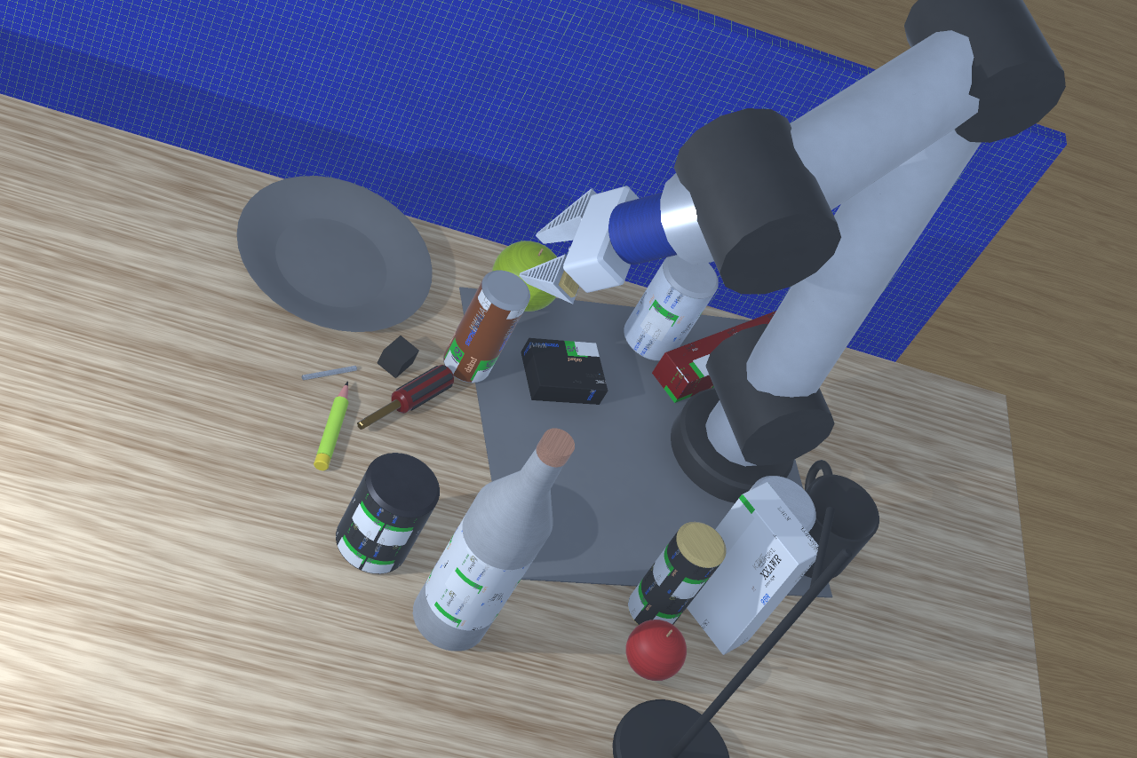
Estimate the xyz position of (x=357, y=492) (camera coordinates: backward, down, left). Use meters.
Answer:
(-1.994, 0.108, 0.202)

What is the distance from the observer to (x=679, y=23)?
247.8cm

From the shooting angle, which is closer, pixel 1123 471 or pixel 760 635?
pixel 760 635

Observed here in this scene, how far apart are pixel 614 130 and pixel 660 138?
0.06m

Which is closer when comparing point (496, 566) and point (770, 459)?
point (496, 566)

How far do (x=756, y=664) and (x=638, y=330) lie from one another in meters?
0.55

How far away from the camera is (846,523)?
227.9 cm

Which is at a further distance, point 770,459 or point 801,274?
point 770,459

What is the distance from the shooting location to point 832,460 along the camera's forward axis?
2.37m

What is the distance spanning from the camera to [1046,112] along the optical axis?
1.84 m

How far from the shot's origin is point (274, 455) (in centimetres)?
208.4

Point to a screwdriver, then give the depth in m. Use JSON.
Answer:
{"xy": [414, 393], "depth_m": 2.166}

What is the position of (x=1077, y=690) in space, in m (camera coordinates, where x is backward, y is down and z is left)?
(-3.246, 0.485, -0.793)

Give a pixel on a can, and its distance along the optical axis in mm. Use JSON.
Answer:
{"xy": [670, 307], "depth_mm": 2284}

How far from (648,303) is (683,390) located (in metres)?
0.10

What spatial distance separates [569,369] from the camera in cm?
226.1

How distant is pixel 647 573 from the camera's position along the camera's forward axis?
2098mm

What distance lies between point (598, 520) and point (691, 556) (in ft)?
0.60

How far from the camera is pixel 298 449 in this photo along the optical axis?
2.10 meters
